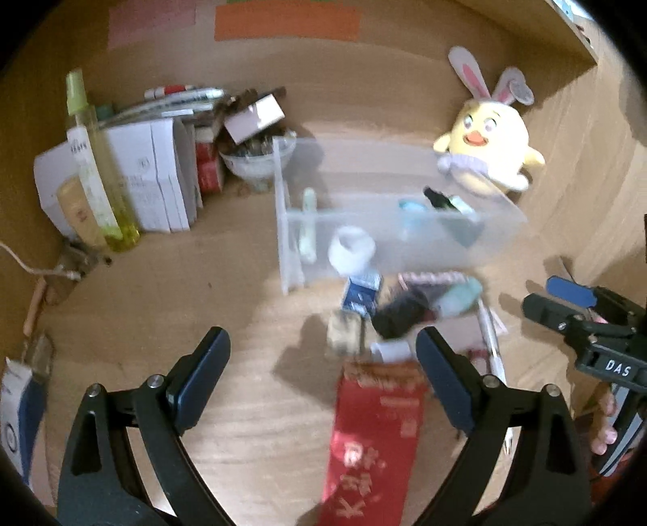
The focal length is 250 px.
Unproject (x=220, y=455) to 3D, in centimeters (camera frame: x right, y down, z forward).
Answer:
(-6.7, 12.6, 11.5)

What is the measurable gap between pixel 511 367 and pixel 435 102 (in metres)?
0.432

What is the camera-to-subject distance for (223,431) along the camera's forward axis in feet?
0.418

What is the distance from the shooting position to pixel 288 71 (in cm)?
28.1

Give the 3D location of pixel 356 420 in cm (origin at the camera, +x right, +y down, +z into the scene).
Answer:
(1.9, 9.4, 12.5)

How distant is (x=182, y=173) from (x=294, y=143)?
13.0 cm

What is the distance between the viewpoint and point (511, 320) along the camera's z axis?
0.202 m

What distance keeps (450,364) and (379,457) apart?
0.090 metres

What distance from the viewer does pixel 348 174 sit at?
1.003 ft

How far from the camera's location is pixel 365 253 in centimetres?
19.5

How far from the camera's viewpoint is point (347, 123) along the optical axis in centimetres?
36.4

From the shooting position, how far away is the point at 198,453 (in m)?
0.112

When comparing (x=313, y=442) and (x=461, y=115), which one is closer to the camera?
(x=313, y=442)

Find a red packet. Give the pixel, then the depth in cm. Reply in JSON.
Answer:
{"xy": [376, 441], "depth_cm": 11.9}

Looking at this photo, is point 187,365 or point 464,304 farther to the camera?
point 464,304

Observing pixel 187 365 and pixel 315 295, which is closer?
pixel 187 365

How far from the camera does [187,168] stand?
23.0 centimetres

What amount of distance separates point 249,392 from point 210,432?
0.043m
